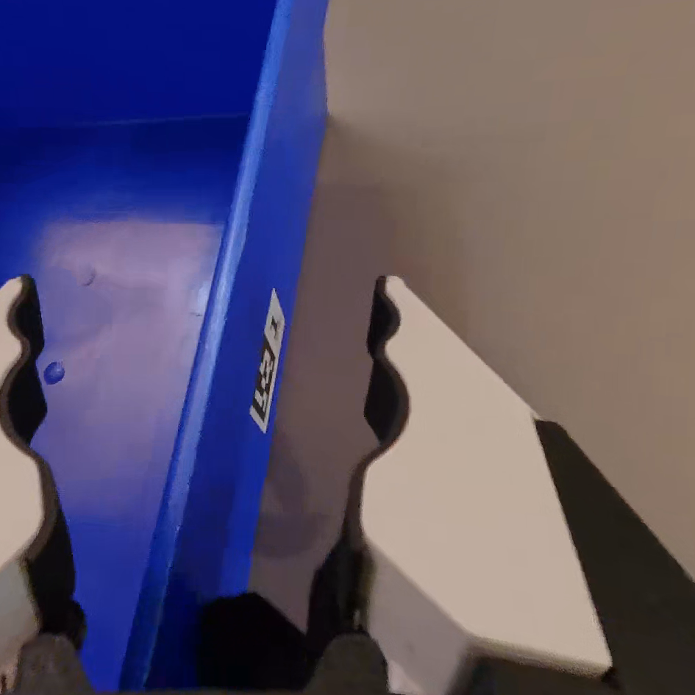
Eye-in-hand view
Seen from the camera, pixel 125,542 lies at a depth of 19cm.
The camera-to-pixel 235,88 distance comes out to 25cm.
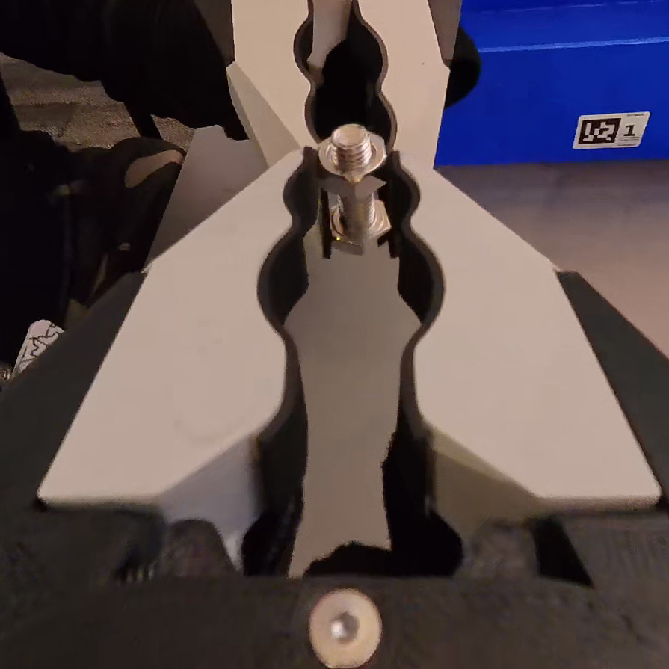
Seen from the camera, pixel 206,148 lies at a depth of 43cm.
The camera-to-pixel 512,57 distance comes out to 29cm.
